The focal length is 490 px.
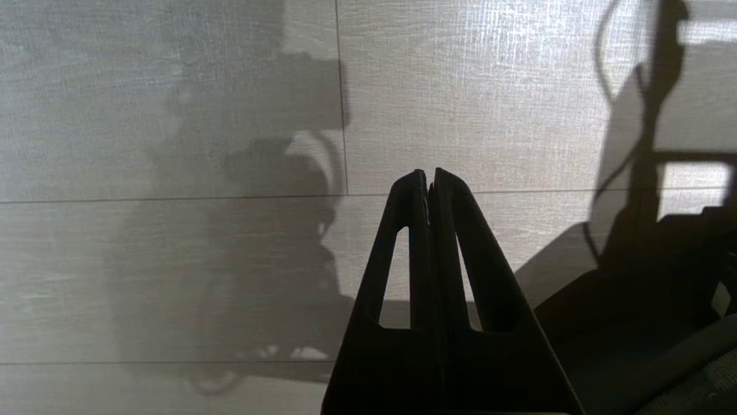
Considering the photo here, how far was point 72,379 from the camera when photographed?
578 millimetres

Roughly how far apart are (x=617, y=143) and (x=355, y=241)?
0.26 m

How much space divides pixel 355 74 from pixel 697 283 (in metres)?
0.39

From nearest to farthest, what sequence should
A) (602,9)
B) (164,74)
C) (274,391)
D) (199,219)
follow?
(602,9)
(164,74)
(199,219)
(274,391)

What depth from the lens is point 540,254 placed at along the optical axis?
18.80 inches

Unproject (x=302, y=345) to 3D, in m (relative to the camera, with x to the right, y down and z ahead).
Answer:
(-0.070, 0.150, 0.536)

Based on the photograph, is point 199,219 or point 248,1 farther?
point 199,219

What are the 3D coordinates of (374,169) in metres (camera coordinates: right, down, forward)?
(0.007, -0.036, 0.454)

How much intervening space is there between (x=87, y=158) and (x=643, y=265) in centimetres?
55.0

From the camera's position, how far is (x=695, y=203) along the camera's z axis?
1.473ft

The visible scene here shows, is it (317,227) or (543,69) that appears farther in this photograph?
(317,227)

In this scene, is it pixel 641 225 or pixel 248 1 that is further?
pixel 641 225

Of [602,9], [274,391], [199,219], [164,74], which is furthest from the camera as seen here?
[274,391]

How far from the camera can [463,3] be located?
39.7cm

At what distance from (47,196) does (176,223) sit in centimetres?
12.8

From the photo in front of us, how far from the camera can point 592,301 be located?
0.49 meters

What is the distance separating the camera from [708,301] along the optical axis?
0.45 m

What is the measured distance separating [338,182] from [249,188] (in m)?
0.09

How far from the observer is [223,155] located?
45.8cm

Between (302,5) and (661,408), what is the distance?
39.5cm

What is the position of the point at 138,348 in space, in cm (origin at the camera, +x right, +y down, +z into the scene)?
(-25.4, 15.7, 55.3)

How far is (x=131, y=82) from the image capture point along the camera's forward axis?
17.26 inches

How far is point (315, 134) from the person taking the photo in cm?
44.5
